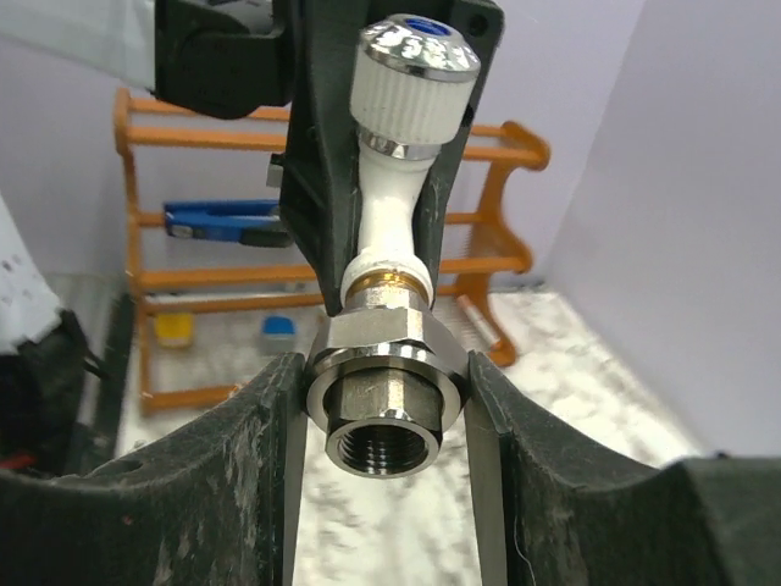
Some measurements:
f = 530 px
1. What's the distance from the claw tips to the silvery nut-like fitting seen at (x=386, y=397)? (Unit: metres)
0.034
